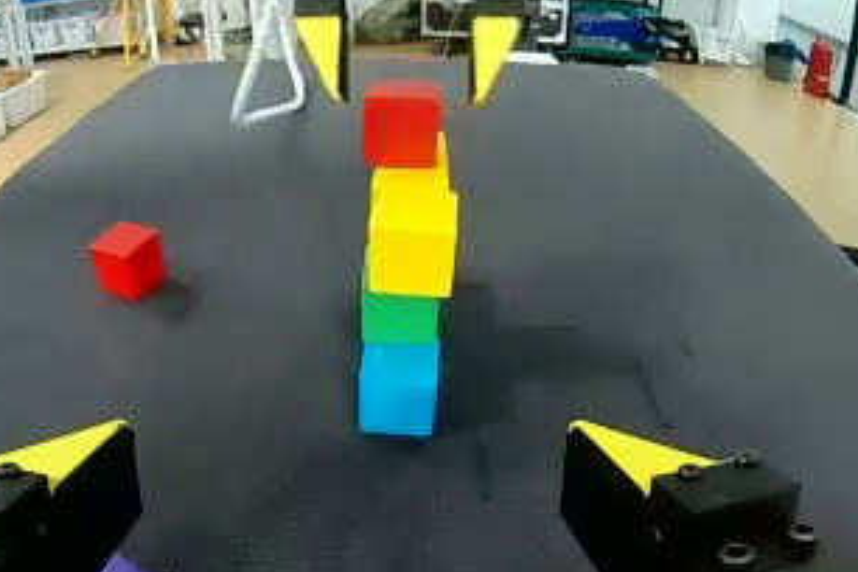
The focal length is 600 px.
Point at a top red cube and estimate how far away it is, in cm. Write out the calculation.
Pixel: (402, 119)
Edge pixels: (402, 82), (402, 166)
Apparent size = 166 - 82 = 84 px
Actual size: about 3.4 cm
Distance = focal length * actual size / apparent size = 600 * 3.4 / 84 = 24.3 cm
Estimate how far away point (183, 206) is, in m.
0.41
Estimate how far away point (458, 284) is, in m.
0.33
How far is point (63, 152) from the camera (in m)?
0.51
